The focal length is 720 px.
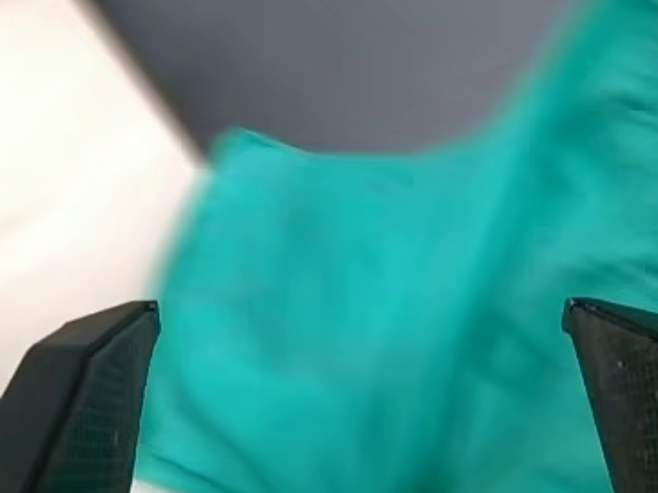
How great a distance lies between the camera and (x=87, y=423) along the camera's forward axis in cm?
7.3

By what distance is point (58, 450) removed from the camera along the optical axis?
0.216ft

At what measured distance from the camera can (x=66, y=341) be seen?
0.270ft

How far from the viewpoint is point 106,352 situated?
0.265ft

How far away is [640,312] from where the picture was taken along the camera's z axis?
3.84 inches

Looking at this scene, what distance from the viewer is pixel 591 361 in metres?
0.099

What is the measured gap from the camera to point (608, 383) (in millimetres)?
94

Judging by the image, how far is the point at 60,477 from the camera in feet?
0.217

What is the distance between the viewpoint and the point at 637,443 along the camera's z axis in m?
0.087

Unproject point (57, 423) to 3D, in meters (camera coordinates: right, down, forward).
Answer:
(-0.026, 0.017, 0.067)
